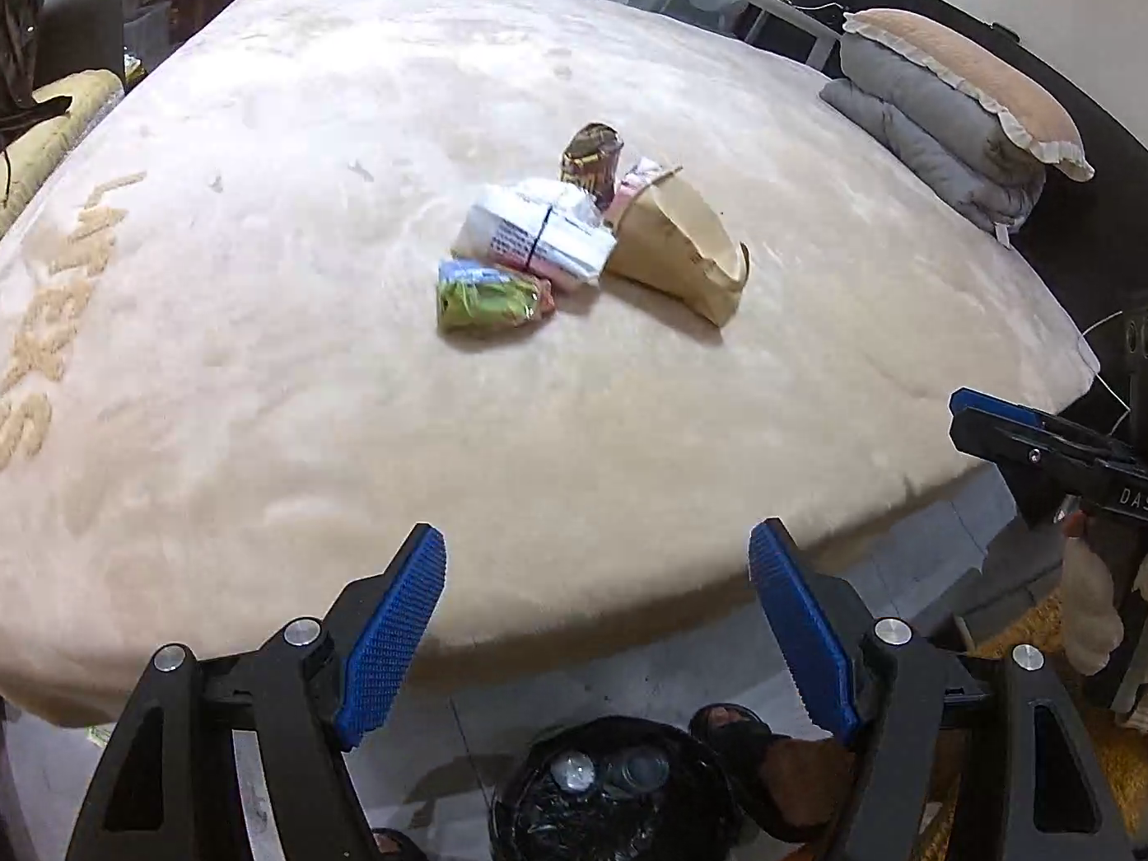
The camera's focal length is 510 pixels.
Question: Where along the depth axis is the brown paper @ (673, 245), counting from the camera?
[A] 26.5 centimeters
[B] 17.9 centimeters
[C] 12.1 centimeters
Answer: A

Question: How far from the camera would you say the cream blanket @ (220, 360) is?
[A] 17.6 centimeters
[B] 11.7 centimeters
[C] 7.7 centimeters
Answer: A

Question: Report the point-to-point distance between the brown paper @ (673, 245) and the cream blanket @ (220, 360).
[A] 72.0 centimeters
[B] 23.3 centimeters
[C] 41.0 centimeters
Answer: B

